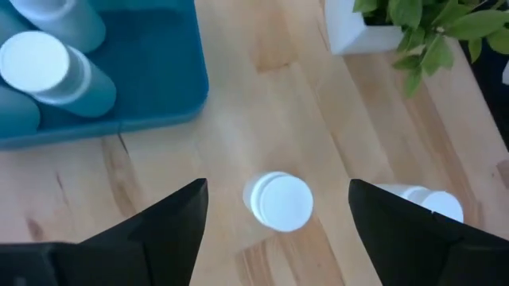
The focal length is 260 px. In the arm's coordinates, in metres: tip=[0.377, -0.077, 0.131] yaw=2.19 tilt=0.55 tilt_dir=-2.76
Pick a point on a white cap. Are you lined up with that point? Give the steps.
White cap: pixel (280, 203)
Going straight down, the gripper lands at: (259, 191)
Error right in the picture ≈ 0.013 m
Error up in the picture ≈ -0.008 m
Picture right, in the arm's axes = (cos(yaw), sin(yaw)) = (cos(2.19), sin(2.19)) = (-0.580, 0.814)
Picture up, in the arm's axes = (-sin(yaw), cos(yaw)) = (-0.814, -0.580)
Move = error right × picture right + error up × picture up = 0.013 × (-0.580, 0.814) + (-0.008) × (-0.814, -0.580) = (-0.001, 0.015) m
Target = tip + move = (0.377, -0.077) + (-0.001, 0.015) = (0.376, -0.062) m
Length of the move = √((-0.001)² + 0.015²) = 0.015 m
Lined up (within 0.02 m)? 0.015 < 0.02, so yes
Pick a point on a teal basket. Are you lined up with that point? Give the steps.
Teal basket: pixel (149, 55)
Going straight down, the gripper lands at: (259, 191)
Error right in the picture ≈ -0.091 m
Error up in the picture ≈ 0.120 m
Picture right, in the arm's axes = (cos(yaw), sin(yaw)) = (cos(2.19), sin(2.19)) = (-0.580, 0.814)
Picture up, in the arm's axes = (-sin(yaw), cos(yaw)) = (-0.814, -0.580)
Move = error right × picture right + error up × picture up = -0.091 × (-0.580, 0.814) + 0.120 × (-0.814, -0.580) = (-0.045, -0.144) m
Target = tip + move = (0.377, -0.077) + (-0.045, -0.144) = (0.332, -0.221) m
Length of the move = √((-0.045)² + (-0.144)²) = 0.151 m
Lined up (within 0.02 m)? 0.151 ≥ 0.02, so no
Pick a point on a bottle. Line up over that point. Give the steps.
Bottle: pixel (46, 70)
Going straight down, the gripper lands at: (259, 191)
Error right in the picture ≈ -0.125 m
Error up in the picture ≈ 0.068 m
Picture right, in the arm's axes = (cos(yaw), sin(yaw)) = (cos(2.19), sin(2.19)) = (-0.580, 0.814)
Picture up, in the arm's axes = (-sin(yaw), cos(yaw)) = (-0.814, -0.580)
Move = error right × picture right + error up × picture up = -0.125 × (-0.580, 0.814) + 0.068 × (-0.814, -0.580) = (0.017, -0.141) m
Target = tip + move = (0.377, -0.077) + (0.017, -0.141) = (0.394, -0.218) m
Length of the move = √(0.017² + (-0.141)²) = 0.142 m
Lined up to begin with (within 0.02 m)? 0.142 ≥ 0.02, so no
